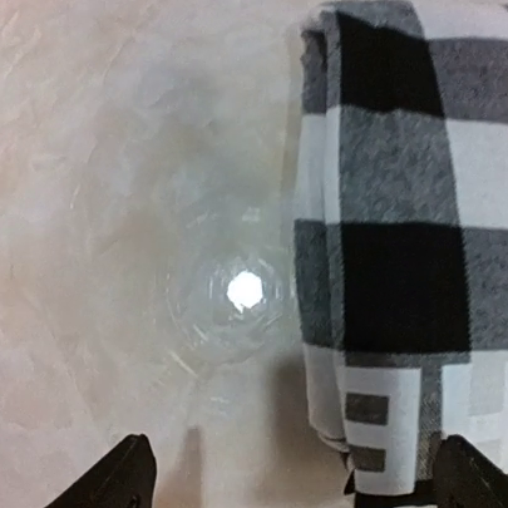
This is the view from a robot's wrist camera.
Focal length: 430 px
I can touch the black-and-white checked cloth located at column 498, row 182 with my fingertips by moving 6.3 cm to the right, 5.3 cm up and 5.5 cm forward.
